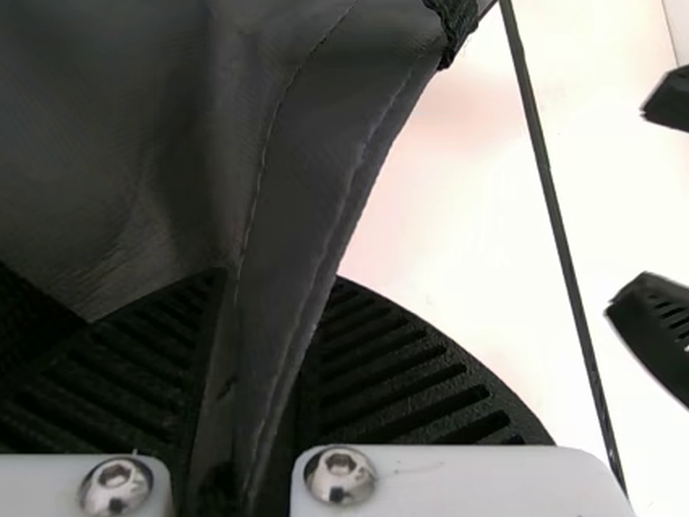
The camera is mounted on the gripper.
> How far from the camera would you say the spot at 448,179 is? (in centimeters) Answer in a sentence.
The range from the camera to the spot at 448,179 is 46.4 centimeters.
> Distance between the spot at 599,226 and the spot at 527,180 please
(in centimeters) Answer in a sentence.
The straight-line distance between the spot at 599,226 and the spot at 527,180 is 10.4 centimeters.
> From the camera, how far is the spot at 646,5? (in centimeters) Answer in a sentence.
The camera is separated from the spot at 646,5 by 69.7 centimeters.
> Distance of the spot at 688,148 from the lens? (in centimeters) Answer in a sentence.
The z-distance from the camera to the spot at 688,148 is 71.2 centimeters.
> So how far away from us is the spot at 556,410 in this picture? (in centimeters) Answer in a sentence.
By my estimate, the spot at 556,410 is 50.7 centimeters from the camera.
